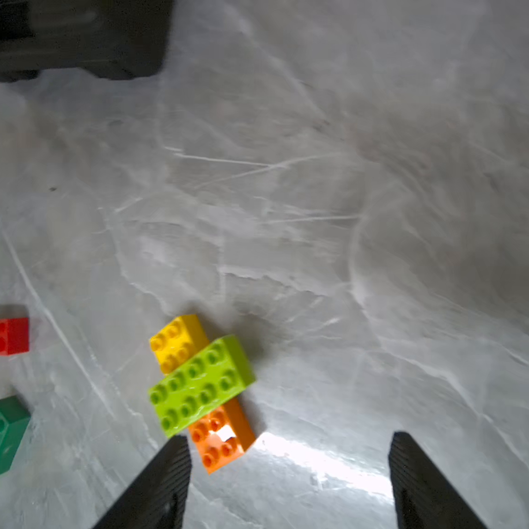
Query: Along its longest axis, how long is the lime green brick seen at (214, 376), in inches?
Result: About 2.6 inches
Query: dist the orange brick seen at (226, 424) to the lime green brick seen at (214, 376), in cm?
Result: About 3.8 centimetres
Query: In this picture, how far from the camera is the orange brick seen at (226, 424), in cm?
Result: About 20.4 centimetres
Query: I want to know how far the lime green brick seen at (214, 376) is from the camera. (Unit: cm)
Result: About 18.8 centimetres
